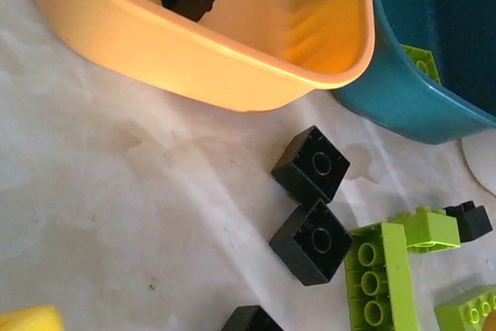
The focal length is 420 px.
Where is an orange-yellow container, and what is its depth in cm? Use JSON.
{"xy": [289, 29], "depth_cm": 26.7}
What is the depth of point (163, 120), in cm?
20.7
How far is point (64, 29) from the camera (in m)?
0.173
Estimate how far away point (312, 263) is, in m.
0.203
